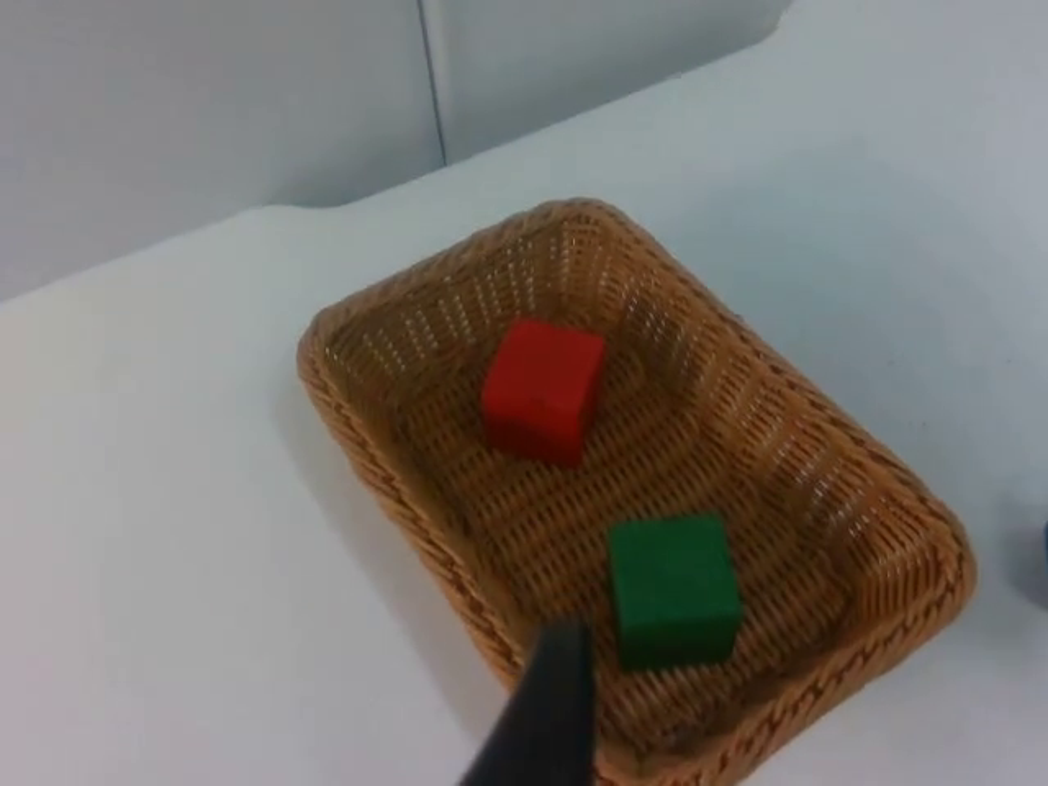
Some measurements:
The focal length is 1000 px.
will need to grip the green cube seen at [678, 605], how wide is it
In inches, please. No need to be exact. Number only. 2
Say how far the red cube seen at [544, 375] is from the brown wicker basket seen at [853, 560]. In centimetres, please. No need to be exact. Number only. 17
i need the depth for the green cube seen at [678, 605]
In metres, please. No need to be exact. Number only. 0.41
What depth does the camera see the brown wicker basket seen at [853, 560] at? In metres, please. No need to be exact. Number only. 0.46
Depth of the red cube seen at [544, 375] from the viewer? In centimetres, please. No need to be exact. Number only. 48
